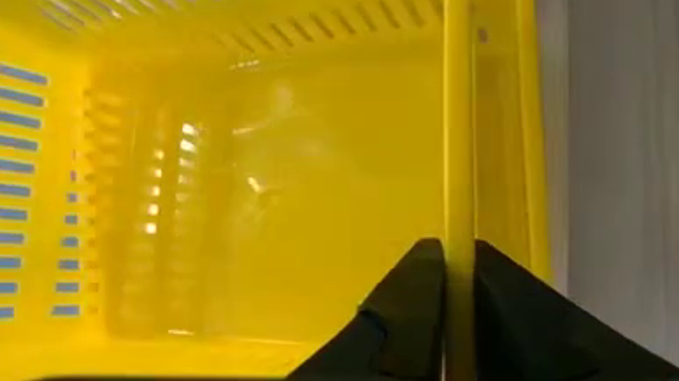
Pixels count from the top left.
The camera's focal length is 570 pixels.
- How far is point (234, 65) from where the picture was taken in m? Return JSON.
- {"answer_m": 0.208}
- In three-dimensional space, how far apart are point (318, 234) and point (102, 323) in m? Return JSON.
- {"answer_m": 0.090}
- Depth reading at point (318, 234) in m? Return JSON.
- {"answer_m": 0.186}
